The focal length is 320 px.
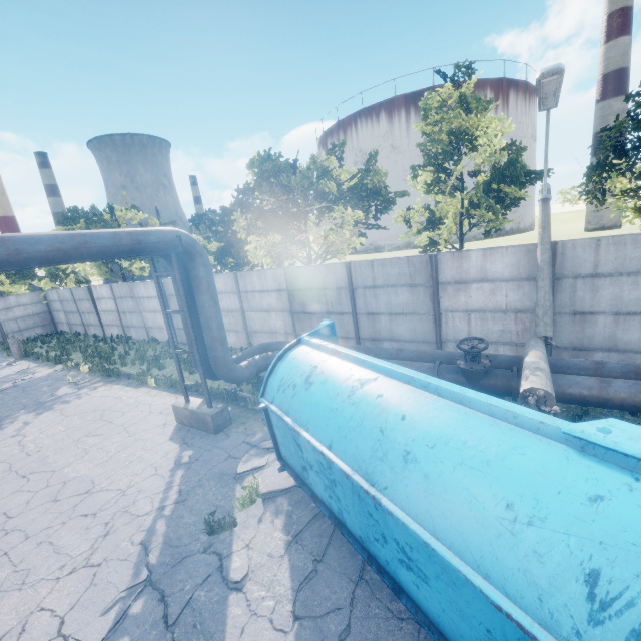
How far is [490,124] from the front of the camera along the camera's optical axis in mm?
13609

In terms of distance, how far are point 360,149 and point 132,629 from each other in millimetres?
80635

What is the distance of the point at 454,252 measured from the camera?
31.0ft

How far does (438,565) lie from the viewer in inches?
110

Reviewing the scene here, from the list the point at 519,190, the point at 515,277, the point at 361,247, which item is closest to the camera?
the point at 515,277

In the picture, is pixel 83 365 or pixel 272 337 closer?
pixel 272 337

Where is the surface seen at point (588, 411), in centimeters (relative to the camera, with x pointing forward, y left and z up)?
(714, -597, -202)

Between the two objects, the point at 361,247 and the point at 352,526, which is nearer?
the point at 352,526

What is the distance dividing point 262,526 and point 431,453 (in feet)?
12.8

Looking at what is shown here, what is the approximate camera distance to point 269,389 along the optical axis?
567 cm

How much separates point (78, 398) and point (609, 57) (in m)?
74.1

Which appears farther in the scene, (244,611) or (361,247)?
(361,247)

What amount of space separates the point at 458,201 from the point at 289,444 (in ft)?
48.5

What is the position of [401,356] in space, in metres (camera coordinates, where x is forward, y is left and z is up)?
(9.01, -2.27, -1.00)

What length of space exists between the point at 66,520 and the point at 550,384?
9.37 m

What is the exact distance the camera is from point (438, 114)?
1406 centimetres

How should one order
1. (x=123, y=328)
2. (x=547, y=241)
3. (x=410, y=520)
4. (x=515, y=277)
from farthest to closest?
(x=123, y=328), (x=515, y=277), (x=547, y=241), (x=410, y=520)

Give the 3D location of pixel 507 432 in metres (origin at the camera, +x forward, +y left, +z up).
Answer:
(2.87, -1.67, -1.00)

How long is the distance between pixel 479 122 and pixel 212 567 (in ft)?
55.8

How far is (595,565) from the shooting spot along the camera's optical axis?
1966 millimetres

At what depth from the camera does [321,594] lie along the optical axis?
4.27 meters

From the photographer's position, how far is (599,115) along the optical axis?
48.8 metres

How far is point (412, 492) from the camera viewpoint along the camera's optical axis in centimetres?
299
